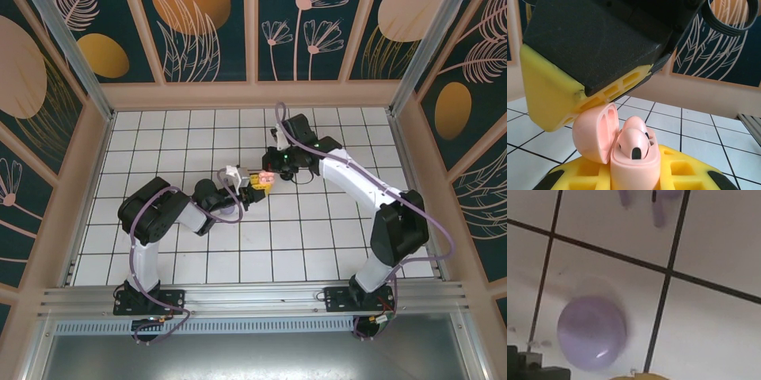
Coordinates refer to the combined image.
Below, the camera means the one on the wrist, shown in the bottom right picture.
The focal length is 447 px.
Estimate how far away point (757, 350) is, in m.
0.250
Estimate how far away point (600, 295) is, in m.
0.307
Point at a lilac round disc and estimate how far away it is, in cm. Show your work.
Pixel: (594, 329)
Opposite edges: (592, 295), (592, 370)
Span in the image = 370 - 295 = 75 px
True span ~ 4.9 cm
Distance from the camera = focal length * true span / span in the image = 447 * 4.9 / 75 = 29.2 cm
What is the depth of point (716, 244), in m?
0.264
